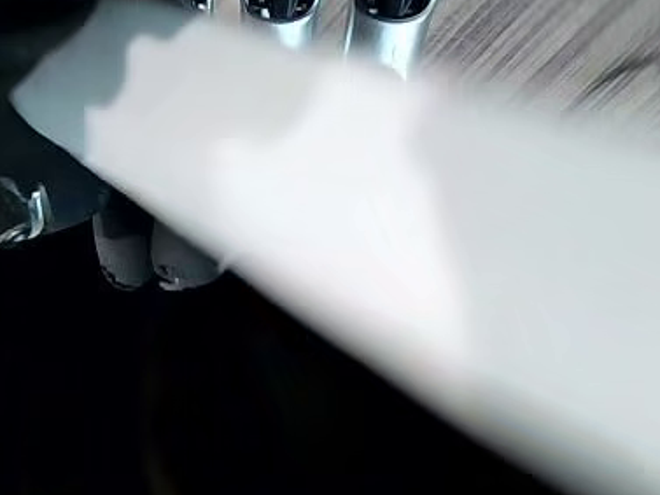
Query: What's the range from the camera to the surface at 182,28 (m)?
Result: about 0.063 metres
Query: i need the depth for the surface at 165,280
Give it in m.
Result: about 0.103 metres
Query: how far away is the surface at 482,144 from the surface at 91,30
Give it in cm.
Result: about 4.7 centimetres
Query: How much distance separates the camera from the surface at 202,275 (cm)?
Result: about 10.6 centimetres
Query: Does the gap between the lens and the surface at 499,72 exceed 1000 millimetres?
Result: no
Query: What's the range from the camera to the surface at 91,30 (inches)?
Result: about 2.5 inches
